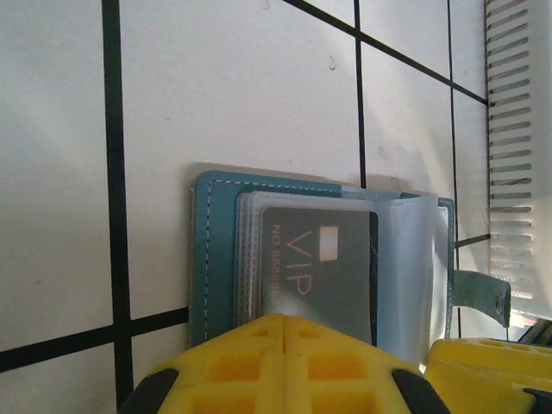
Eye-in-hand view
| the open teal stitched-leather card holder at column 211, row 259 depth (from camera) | 8.8 cm |
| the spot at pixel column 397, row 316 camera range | 13.8 cm |
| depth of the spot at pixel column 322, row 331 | 8.0 cm |
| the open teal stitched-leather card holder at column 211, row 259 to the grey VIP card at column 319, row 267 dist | 3.6 cm |
